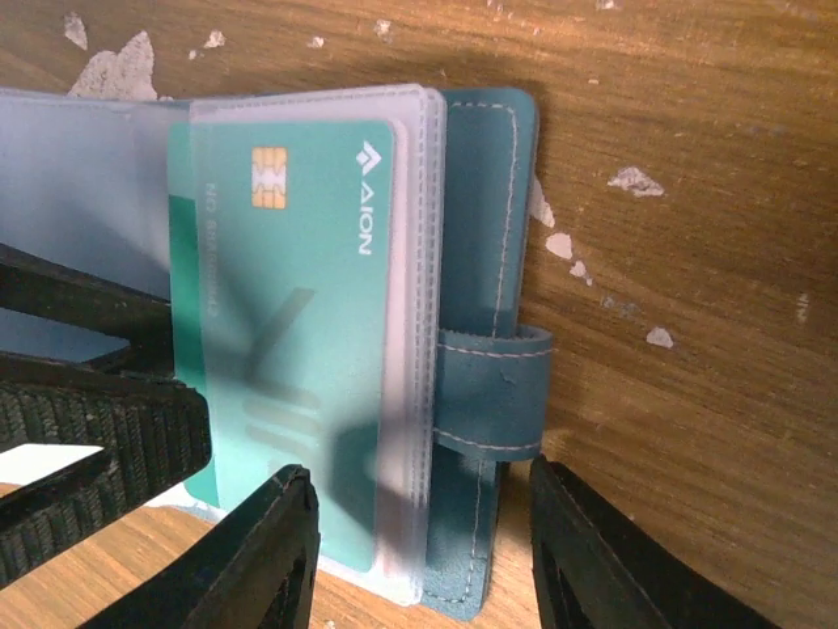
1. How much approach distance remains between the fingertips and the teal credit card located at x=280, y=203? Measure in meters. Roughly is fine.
0.02
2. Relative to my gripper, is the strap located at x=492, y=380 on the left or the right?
right
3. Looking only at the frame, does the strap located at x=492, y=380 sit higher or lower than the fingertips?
higher
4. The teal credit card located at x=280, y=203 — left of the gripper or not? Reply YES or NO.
YES
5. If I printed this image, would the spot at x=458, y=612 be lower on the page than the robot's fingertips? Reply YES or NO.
YES
